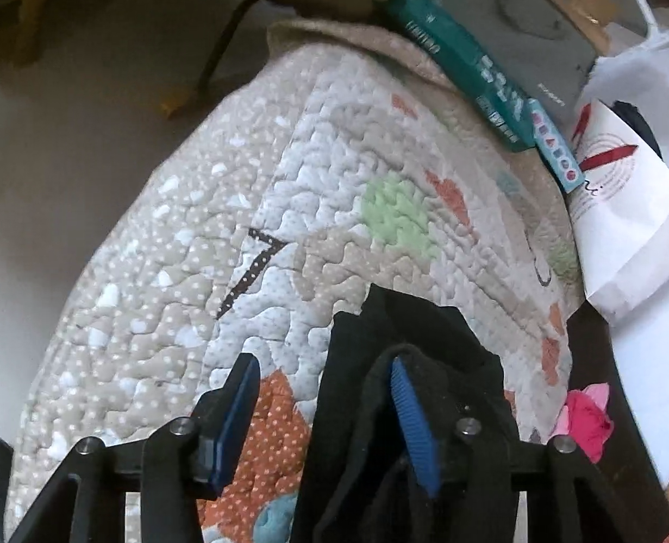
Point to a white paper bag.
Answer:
(627, 202)

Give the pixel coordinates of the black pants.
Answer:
[363,460]

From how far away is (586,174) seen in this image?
0.54 meters

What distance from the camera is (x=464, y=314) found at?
313 millimetres

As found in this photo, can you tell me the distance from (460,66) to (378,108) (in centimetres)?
20.4

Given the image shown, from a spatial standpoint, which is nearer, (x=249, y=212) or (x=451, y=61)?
(x=249, y=212)

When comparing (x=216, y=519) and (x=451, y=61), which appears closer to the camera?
(x=216, y=519)

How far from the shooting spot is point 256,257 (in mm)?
189

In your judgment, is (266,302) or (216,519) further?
(266,302)

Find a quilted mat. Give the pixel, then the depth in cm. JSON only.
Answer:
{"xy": [274, 256], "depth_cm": 19.4}

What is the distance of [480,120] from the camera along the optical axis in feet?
1.53

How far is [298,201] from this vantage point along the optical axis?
0.716 ft

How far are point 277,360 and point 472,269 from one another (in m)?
0.25

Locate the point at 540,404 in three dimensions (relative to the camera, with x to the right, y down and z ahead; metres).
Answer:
(0.301, 0.193, 0.392)

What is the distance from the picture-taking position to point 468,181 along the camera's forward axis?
1.330 feet

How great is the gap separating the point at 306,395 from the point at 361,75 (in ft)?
1.10

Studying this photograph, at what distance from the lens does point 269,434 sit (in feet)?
0.50

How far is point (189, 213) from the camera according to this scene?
0.19 m

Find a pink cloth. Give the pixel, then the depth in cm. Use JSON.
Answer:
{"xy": [584, 419], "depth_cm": 40.7}

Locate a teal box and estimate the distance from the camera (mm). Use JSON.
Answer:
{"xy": [464, 66], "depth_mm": 394}

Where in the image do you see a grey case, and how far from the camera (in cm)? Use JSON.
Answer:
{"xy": [519, 28], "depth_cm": 49.4}

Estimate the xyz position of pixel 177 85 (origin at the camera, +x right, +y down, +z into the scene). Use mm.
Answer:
(-333, -399, 577)

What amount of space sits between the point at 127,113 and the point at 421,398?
2.179 feet
